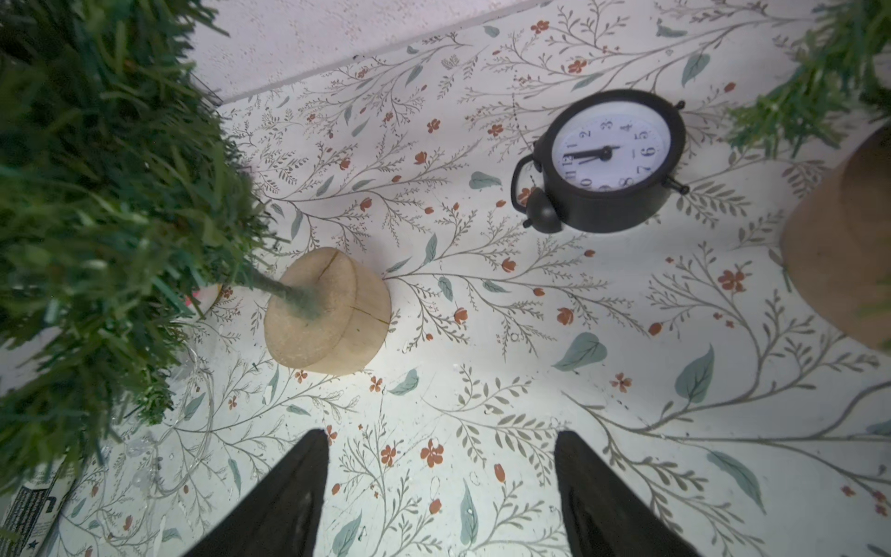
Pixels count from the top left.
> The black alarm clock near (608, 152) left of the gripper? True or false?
false
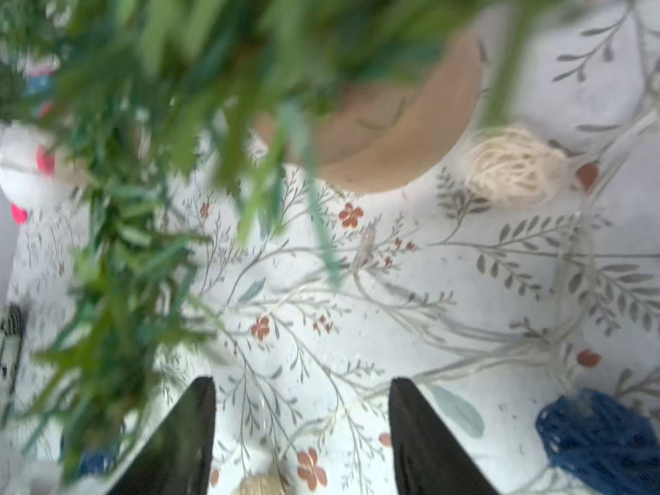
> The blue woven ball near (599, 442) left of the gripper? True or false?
false
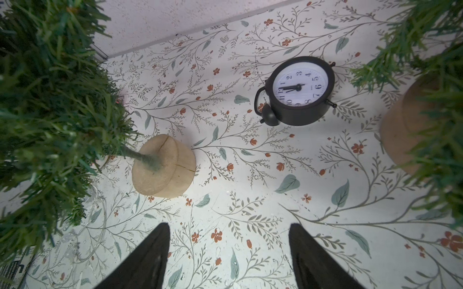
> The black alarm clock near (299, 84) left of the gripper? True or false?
false
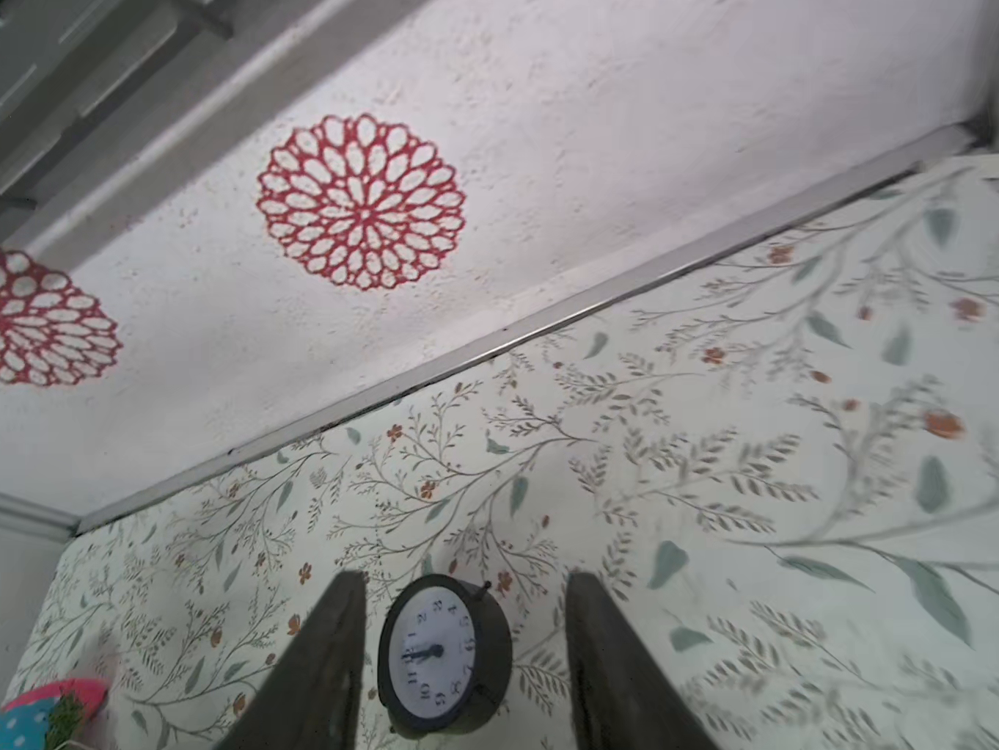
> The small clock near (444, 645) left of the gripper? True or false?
true
